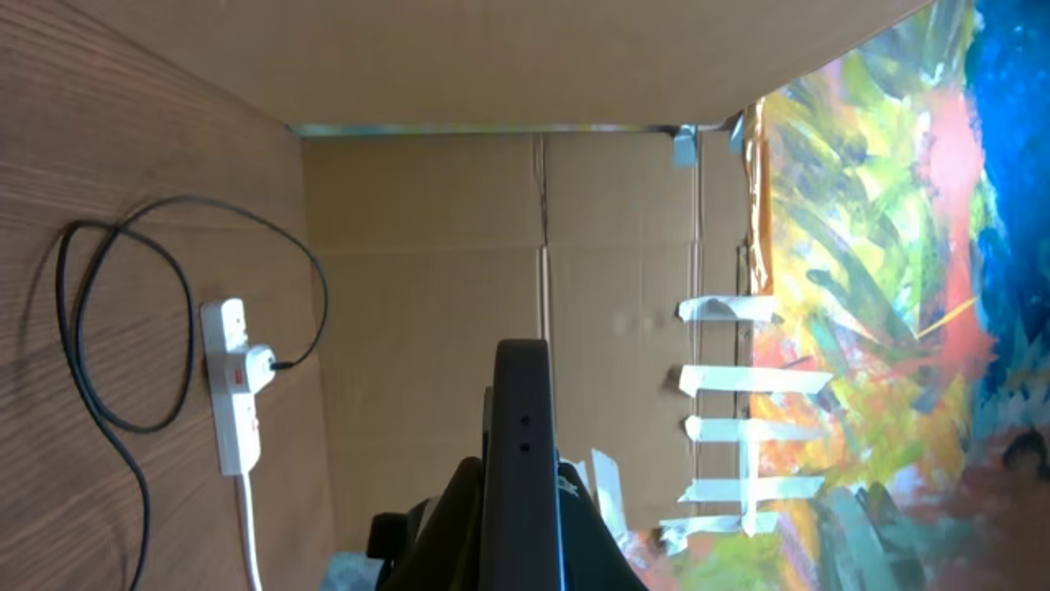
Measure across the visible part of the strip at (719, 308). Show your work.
Real size ≈ 19.3 cm
Endpoints: (678, 308), (773, 308)
Apparent size = 773 - 678 = 95 px
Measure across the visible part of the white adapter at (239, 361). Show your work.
Real size ≈ 20.4 cm
Endpoints: (232, 298), (253, 466)
Apparent size = sqrt((253 - 232)^2 + (466 - 298)^2) = 169 px
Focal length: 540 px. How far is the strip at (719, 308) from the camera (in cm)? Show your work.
Distance = focal length * real size / apparent size = 540 * 19.3 / 95 = 109.7 cm
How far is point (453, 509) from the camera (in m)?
0.072
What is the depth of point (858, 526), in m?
1.152
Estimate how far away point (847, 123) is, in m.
1.030
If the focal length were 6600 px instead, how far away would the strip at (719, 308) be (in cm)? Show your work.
Distance = focal length * real size / apparent size = 6600 * 19.3 / 95 = 1340.8 cm
